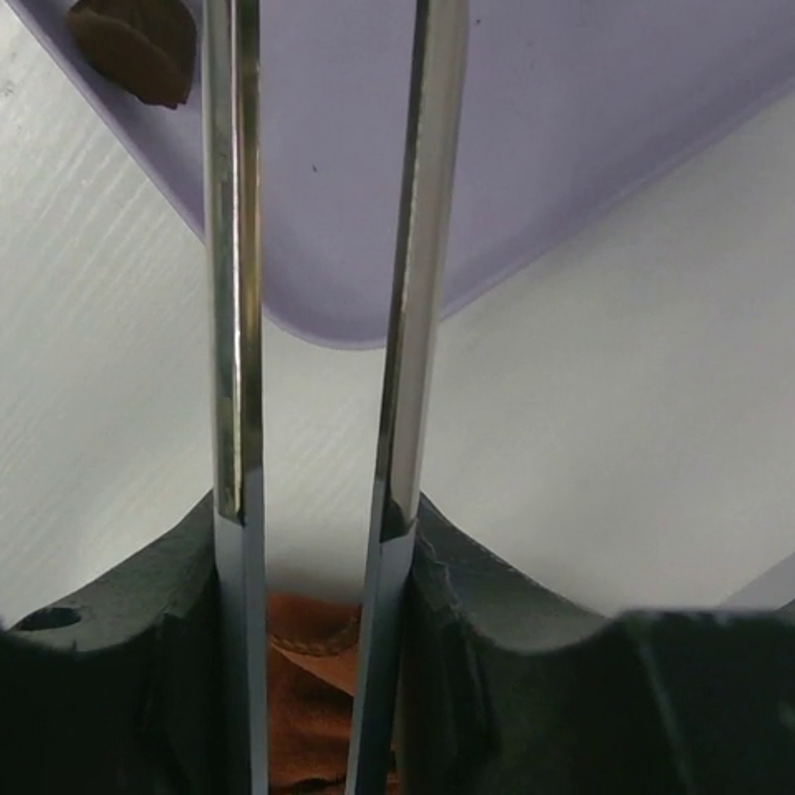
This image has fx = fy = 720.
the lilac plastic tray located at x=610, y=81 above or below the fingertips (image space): Above.
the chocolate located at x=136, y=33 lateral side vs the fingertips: Left.
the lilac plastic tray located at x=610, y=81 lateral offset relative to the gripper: Right: 7 centimeters.
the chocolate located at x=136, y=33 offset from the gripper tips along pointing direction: 8 centimeters.
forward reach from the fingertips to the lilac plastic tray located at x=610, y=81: 9 centimeters.
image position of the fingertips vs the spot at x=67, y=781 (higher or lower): Higher.
